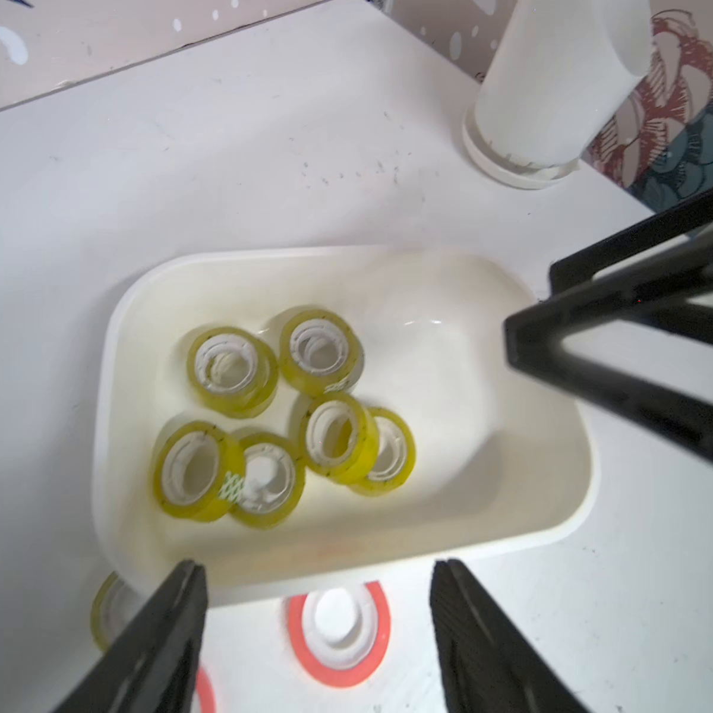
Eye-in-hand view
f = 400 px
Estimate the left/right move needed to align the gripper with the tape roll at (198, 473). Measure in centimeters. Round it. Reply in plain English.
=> The left/right gap between the gripper fingers and the tape roll at (198, 473) measures 7 centimeters left.
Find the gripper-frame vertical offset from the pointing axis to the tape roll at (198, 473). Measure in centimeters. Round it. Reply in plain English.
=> For the arm to point straight at the tape roll at (198, 473), its up/down shift in the gripper's frame is 7 centimeters down.
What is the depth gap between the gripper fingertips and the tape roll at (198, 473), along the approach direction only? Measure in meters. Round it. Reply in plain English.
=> Along the tool axis, the tape roll at (198, 473) sits beyond the tool tip by 0.10 meters.
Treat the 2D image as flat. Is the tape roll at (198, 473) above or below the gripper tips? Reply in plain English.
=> In the 2D image, the tape roll at (198, 473) is above the gripper tips.
